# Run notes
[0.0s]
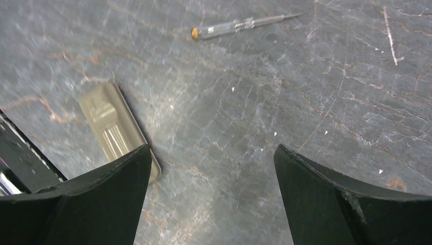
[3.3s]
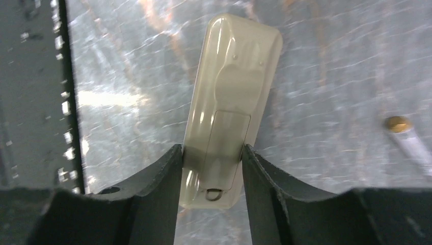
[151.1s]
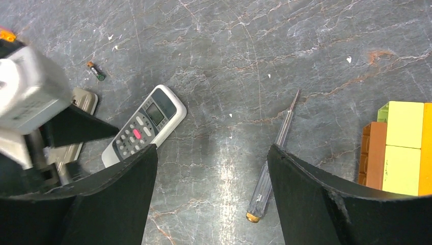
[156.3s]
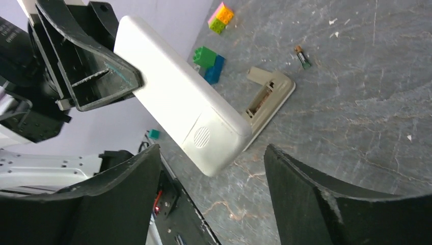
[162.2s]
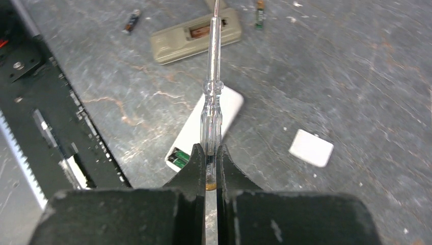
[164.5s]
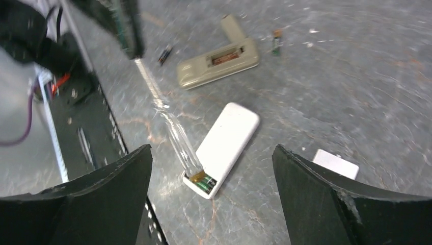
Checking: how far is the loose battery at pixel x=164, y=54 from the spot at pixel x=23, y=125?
Around 33.9 centimetres.
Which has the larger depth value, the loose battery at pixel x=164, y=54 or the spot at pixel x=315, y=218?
The loose battery at pixel x=164, y=54.
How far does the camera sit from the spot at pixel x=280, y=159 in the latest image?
Around 13.1 centimetres.
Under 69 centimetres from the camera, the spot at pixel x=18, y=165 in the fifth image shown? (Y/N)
Y.
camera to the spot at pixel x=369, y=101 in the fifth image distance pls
Around 29.3 centimetres.
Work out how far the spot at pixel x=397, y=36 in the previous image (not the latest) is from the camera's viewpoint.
Around 30.0 centimetres.
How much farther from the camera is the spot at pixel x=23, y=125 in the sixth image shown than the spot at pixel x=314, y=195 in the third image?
37.3 centimetres.
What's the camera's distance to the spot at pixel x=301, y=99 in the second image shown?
Around 16.8 centimetres.
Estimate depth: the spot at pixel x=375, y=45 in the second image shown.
Around 16.4 centimetres.
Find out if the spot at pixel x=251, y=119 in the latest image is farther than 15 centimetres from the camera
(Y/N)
Y.
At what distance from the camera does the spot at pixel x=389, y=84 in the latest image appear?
Around 28.3 centimetres.
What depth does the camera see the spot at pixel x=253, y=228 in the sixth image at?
Around 27.6 centimetres.
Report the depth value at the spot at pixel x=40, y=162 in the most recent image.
Around 40.7 centimetres.
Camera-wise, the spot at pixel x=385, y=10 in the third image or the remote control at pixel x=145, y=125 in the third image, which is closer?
The spot at pixel x=385, y=10 in the third image.
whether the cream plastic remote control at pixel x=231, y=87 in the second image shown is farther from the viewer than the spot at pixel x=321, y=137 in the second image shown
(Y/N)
N.
